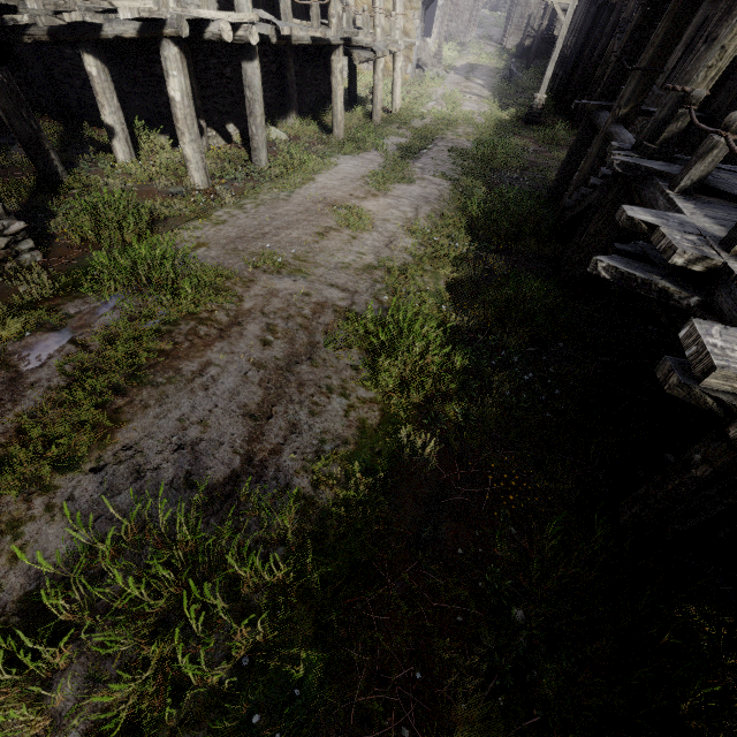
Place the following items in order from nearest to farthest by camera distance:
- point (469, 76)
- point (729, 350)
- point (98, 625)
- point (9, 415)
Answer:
point (729, 350), point (98, 625), point (9, 415), point (469, 76)

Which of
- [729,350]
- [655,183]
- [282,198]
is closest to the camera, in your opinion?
[729,350]

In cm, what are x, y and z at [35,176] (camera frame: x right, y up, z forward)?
(-657, 378, 726)

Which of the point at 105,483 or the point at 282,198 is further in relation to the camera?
the point at 282,198

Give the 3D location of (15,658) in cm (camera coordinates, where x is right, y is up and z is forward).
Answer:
(-201, -165, 210)

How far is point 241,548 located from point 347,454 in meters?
1.25

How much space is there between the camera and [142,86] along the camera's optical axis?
9742 millimetres

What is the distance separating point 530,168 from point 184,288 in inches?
501

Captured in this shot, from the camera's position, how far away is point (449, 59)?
32.8 meters

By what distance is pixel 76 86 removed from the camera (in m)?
10.4

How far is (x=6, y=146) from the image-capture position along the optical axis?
849 centimetres

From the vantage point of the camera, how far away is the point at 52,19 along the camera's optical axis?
6621mm

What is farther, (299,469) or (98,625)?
(299,469)

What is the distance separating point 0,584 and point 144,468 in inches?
39.8

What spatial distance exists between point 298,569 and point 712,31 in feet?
24.6

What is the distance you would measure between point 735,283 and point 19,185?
33.8 feet

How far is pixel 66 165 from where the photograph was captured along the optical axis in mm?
8070

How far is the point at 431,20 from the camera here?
40.0 metres

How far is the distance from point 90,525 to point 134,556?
359mm

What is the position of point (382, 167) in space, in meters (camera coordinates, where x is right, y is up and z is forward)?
(0.41, 5.66, 10.38)

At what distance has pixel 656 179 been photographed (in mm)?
4473

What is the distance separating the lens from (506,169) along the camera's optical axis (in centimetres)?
1202

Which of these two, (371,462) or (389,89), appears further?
(389,89)
